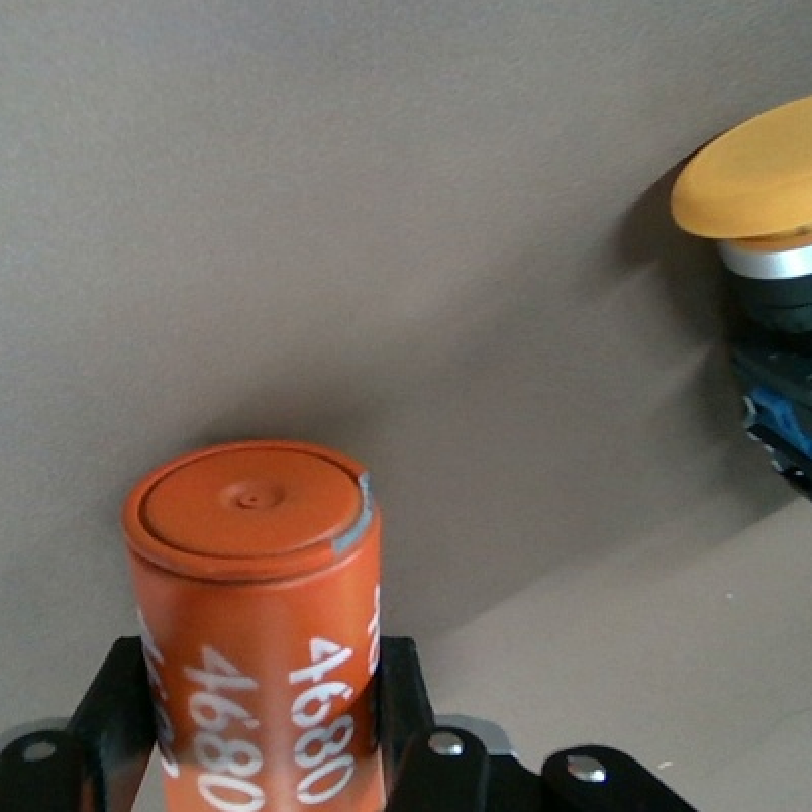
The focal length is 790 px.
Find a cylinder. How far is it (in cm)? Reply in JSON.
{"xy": [253, 538], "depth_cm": 12.3}
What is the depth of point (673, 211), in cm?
14.0
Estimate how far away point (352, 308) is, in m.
0.149
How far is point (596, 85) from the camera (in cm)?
13.9
